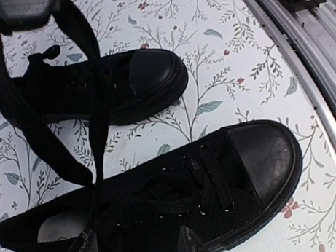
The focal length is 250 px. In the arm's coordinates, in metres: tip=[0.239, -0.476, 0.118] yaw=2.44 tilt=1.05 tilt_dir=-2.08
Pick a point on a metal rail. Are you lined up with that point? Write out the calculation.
Metal rail: at (314, 38)
Spot straight below the gripper: (174, 245)
Gap right in the picture ≈ 0.187 m
Gap up in the picture ≈ 0.197 m
Picture right, in the arm's axes = (cos(yaw), sin(yaw)) = (cos(2.44), sin(2.44)) = (-0.764, 0.645)
Picture up, in the arm's axes = (-sin(yaw), cos(yaw)) = (-0.645, -0.764)
Move = gap right × picture right + gap up × picture up = 0.187 × (-0.764, 0.645) + 0.197 × (-0.645, -0.764) = (-0.270, -0.030) m
Target = tip + move = (0.239, -0.476) + (-0.270, -0.030) = (-0.031, -0.506) m
Length of the move = √((-0.270)² + (-0.030)²) = 0.272 m
Lined up (within 0.02 m)? 0.272 ≥ 0.02, so no
